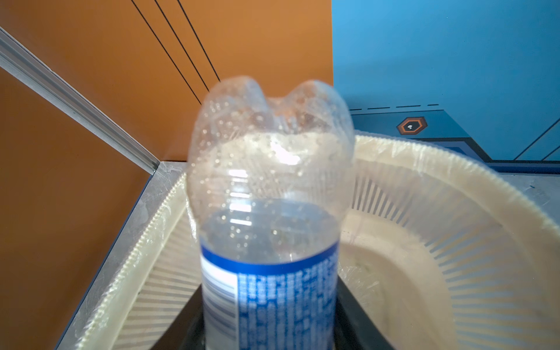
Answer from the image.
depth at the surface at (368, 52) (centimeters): 27.5
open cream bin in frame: Yes
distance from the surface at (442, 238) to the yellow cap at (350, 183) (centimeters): No yellow cap in this image
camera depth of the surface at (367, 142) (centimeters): 14.6
